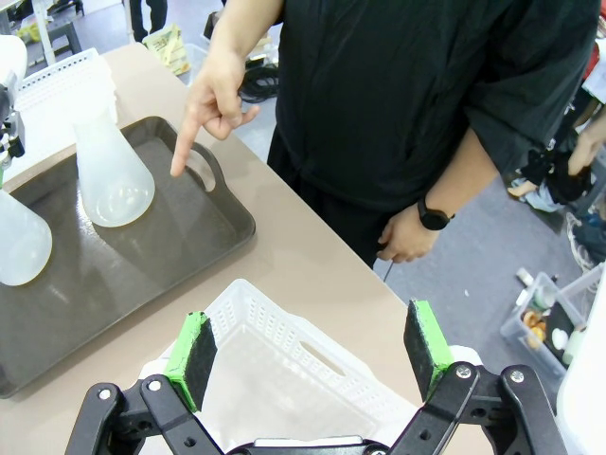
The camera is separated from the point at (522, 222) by 1821 mm.
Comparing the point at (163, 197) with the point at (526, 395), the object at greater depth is the point at (163, 197).
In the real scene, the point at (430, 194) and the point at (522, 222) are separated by 1769 mm, point to point.
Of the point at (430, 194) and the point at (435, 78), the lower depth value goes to the point at (435, 78).
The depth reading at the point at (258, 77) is 2065 mm.
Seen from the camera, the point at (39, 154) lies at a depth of 435 mm.
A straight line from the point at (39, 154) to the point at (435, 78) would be 596 mm long.
